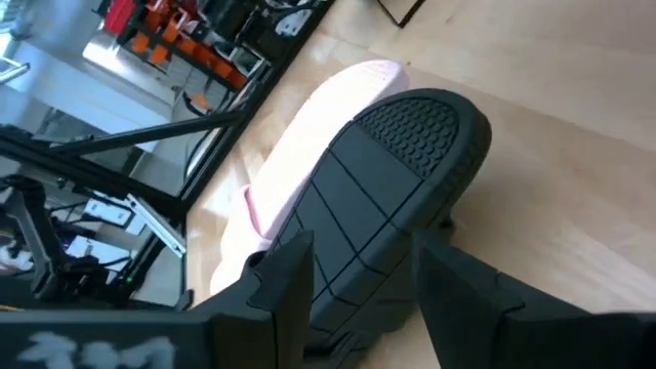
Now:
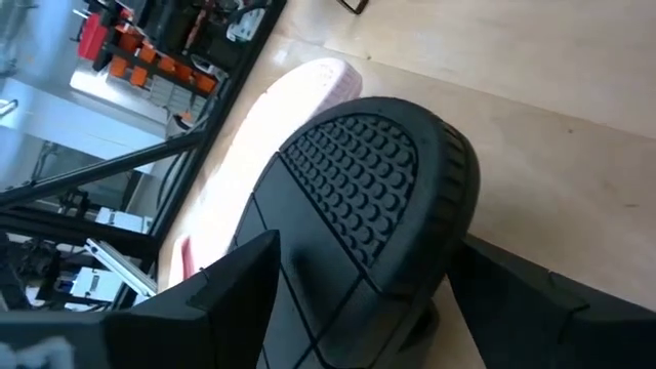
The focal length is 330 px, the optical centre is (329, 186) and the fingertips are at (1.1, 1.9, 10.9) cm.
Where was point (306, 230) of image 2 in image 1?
[383, 162]
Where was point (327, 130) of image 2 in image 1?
[395, 106]
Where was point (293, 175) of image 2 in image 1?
[368, 134]
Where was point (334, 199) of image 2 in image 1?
[403, 145]
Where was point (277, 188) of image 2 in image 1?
[353, 143]
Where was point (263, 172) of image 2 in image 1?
[339, 133]
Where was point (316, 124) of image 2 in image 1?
[386, 103]
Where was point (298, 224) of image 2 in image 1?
[373, 163]
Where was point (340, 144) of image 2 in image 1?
[406, 114]
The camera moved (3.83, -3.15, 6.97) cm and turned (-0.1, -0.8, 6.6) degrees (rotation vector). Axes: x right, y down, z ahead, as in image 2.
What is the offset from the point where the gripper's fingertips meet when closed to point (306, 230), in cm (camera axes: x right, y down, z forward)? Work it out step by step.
Match in image 1: (383, 162)
Lens distortion: small
Without the rotation = (383, 162) rotated by (0.1, 0.8, -6.6) degrees = (385, 155)
Shift in x = 385 - 306 = 79 px
Pixels from centre = 385 - 329 = 56 px
Depth = (focal length × move right - pixels from centre × move ahead) / shift = (330 × 3.83 - 56 × 6.97) / 79 = (1263.9 - 390.32) / 79 = 873.58 / 79 = 11.1 cm
Right of the camera = (x - centre x) × depth / focal length = (306 - 329) × 11.1 / 330 = -0.8 cm
Down from the camera = (y - centre y) × depth / focal length = (230 - 186) × 11.1 / 330 = 1.5 cm
Offset = (right, down, depth) - fingertips = (-0.8, 1.5, 11.1) - (1.1, 1.9, 10.9) = (-1.9, -0.4, 0.2) cm
If I closed now, would that point be between the fingertips? yes
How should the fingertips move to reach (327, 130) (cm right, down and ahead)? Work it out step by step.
Match in image 1: (395, 106)
Lens distortion: small
Without the rotation = (395, 106) rotated by (0.1, 0.8, -6.6) degrees = (390, 98)
Shift in x = 390 - 327 = 63 px
Pixels from centre = 390 - 329 = 61 px
Depth = (focal length × move right - pixels from centre × move ahead) / shift = (330 × 3.83 - 61 × 6.97) / 63 = (1263.9 - 425.17) / 63 = 838.73 / 63 = 13.3 cm
Right of the camera = (x - centre x) × depth / focal length = (327 - 329) × 13.3 / 330 = -0.1 cm
Down from the camera = (y - centre y) × depth / focal length = (130 - 186) × 13.3 / 330 = -2.3 cm
Offset = (right, down, depth) - fingertips = (-0.1, -2.3, 13.3) - (1.1, 1.9, 10.9) = (-1.2, -4.2, 2.4) cm
If I closed now, would that point be between the fingertips? no
